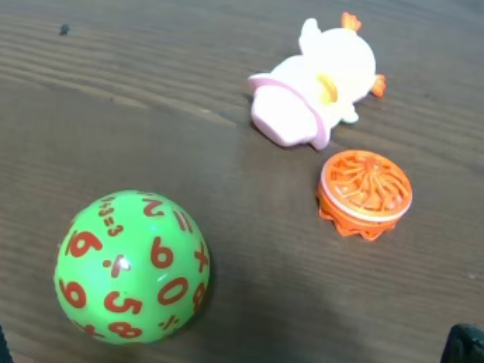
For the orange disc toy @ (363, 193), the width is 5 cm.
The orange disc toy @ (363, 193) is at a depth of 25 cm.
